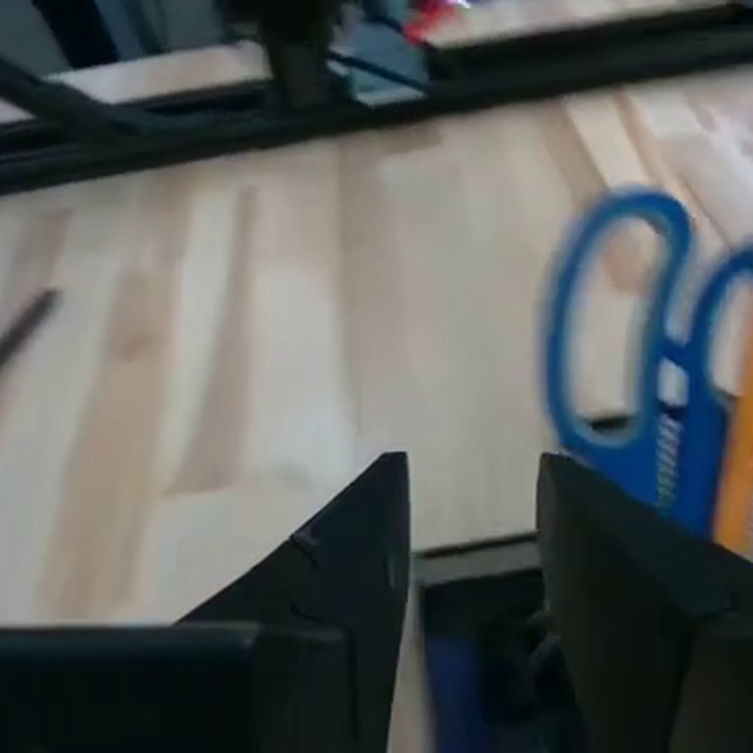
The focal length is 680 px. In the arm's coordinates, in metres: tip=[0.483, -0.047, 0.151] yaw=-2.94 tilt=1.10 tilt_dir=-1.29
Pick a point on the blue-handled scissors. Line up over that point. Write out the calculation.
Blue-handled scissors: at (693, 341)
Spot straight below the gripper: (527, 732)
Offset right in the image ≈ 0.053 m
Offset up in the image ≈ 0.062 m
Image right, in the arm's axes = (cos(yaw), sin(yaw)) = (cos(-2.94), sin(-2.94)) = (-0.980, -0.200)
Image up, in the arm's axes = (-sin(yaw), cos(yaw)) = (0.200, -0.980)
Move = offset right × image right + offset up × image up = 0.053 × (-0.980, -0.200) + 0.062 × (0.200, -0.980) = (-0.040, -0.071) m
Target = tip + move = (0.483, -0.047) + (-0.040, -0.071) = (0.443, -0.118) m
Distance to move = √((-0.040)² + (-0.071)²) = 0.081 m
Lined up before moving (within 0.02 m)? 0.081 ≥ 0.02, so no
